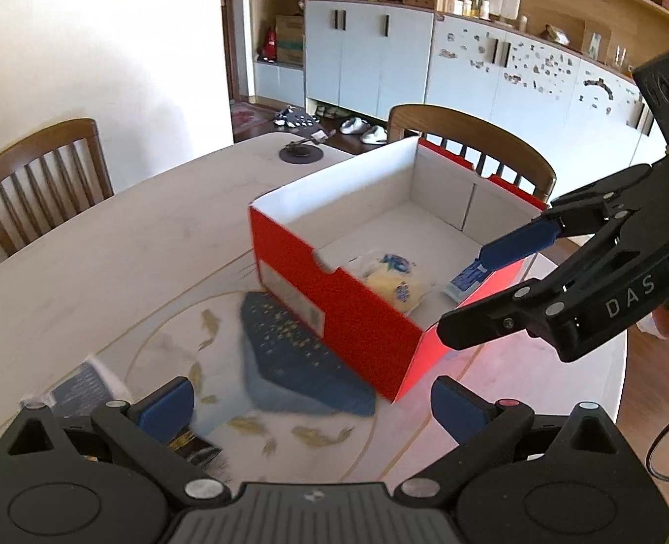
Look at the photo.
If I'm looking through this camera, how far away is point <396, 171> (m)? 0.490 m
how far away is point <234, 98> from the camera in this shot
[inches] 117.9 in
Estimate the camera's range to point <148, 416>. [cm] 9.3 cm
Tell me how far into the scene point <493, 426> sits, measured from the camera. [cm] 7.8 cm
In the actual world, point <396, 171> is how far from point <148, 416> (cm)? 45.8 cm
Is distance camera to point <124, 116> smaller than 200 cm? yes
